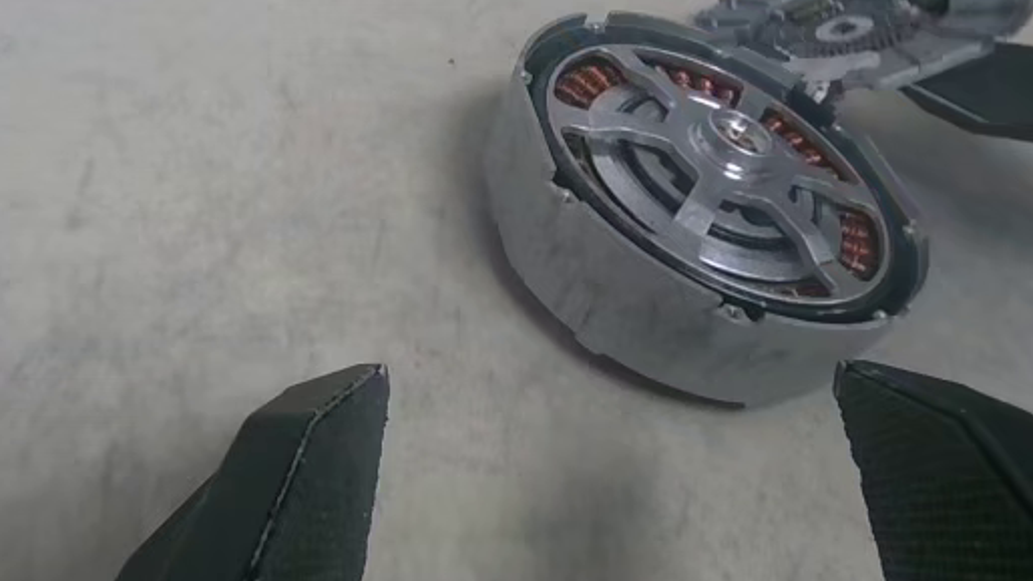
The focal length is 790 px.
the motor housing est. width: 3.4 inches
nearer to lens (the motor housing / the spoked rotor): the motor housing
